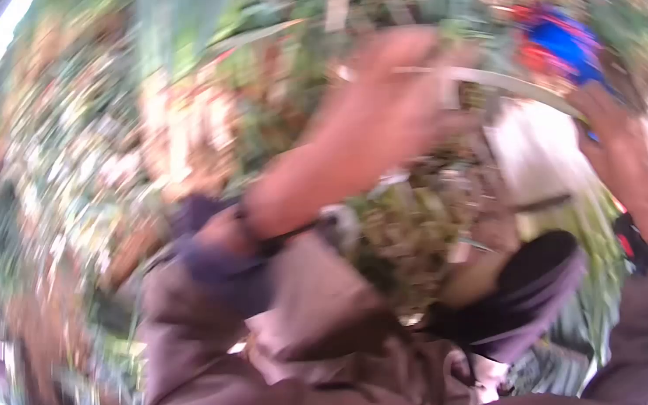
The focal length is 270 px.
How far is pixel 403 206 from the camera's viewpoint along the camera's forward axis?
0.606 metres

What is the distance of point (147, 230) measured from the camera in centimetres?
90.6

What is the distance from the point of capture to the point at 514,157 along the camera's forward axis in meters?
0.562

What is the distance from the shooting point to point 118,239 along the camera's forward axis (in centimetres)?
90.0

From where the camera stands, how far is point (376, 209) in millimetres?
610

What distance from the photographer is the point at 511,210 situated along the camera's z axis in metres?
0.593

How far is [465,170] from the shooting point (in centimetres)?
79.4

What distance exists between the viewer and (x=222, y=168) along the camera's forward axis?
0.829 meters

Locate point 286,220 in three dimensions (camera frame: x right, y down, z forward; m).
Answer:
(-0.029, 0.014, 0.209)

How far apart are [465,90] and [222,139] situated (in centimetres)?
88.2

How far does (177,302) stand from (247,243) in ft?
0.315

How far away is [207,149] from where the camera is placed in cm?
76.4

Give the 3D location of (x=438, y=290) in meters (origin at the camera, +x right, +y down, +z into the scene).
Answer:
(0.283, 0.221, 0.601)

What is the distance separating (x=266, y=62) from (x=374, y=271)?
760mm

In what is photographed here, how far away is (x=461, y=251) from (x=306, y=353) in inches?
23.26

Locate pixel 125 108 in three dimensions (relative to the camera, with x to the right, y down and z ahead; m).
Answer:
(-0.902, -0.417, 0.921)
